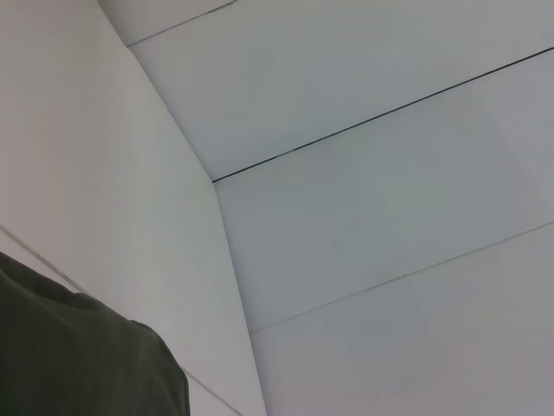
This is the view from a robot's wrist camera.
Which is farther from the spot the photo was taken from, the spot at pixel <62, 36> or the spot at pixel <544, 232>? the spot at pixel <544, 232>
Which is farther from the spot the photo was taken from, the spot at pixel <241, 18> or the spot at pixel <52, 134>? the spot at pixel <241, 18>
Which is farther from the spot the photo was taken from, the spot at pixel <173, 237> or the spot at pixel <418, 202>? the spot at pixel <418, 202>
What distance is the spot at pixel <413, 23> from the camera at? 999mm
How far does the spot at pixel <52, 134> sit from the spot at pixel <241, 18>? 523mm
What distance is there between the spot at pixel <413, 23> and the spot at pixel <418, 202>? 337mm
